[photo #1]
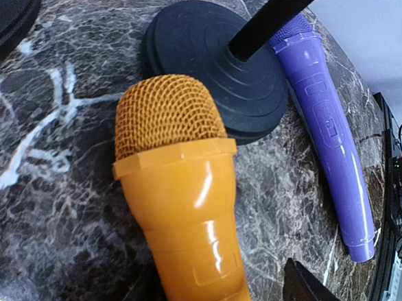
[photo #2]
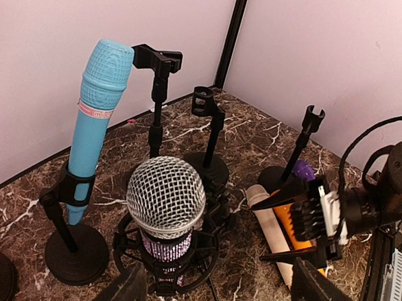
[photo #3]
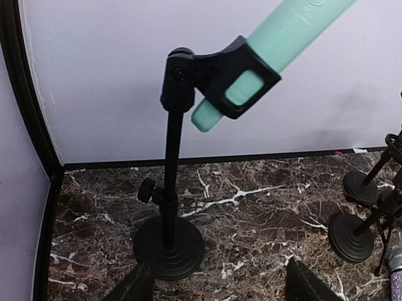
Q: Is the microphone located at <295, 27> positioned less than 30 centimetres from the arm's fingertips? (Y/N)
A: Y.
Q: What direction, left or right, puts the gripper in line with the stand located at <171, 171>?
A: left
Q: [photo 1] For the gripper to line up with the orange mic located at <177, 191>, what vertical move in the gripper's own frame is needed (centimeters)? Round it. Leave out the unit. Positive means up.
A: 5
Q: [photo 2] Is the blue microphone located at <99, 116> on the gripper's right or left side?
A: left
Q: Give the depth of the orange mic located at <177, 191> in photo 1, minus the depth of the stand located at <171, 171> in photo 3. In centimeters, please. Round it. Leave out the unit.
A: -15
